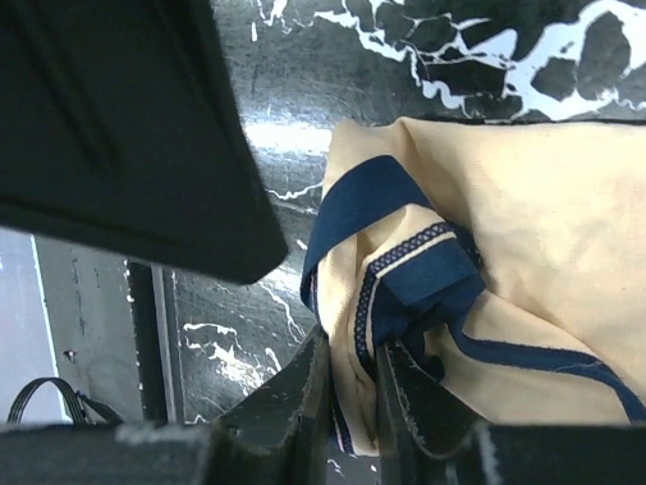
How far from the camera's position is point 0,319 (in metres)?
0.462

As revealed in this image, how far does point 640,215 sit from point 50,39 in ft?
0.367

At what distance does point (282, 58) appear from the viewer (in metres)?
0.176

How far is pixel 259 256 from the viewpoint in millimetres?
100

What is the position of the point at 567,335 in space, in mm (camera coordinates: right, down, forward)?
(59, 22, 116)

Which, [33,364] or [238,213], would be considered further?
[33,364]

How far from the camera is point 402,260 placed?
12.1 centimetres

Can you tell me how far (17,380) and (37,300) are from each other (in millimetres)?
143

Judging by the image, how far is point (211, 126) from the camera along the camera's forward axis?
0.090 metres

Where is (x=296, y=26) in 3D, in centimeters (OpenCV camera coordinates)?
(-0.9, -7.1, 16.9)

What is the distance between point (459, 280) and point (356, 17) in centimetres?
8.6

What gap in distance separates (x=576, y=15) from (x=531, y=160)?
0.033m

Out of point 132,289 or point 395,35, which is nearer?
point 395,35

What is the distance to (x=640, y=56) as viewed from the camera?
0.343ft

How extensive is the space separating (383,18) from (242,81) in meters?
0.066

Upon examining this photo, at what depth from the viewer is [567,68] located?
11.5 cm

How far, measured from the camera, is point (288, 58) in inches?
6.86

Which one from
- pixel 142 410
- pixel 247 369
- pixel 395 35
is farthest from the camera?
pixel 142 410

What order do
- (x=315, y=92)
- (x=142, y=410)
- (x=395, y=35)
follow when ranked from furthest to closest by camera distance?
(x=142, y=410) > (x=315, y=92) > (x=395, y=35)

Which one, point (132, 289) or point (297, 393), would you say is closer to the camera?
point (297, 393)

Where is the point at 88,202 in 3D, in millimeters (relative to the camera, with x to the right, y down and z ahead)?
(-35, -6, 79)

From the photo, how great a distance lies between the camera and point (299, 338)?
19.8cm

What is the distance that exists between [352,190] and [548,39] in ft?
0.191
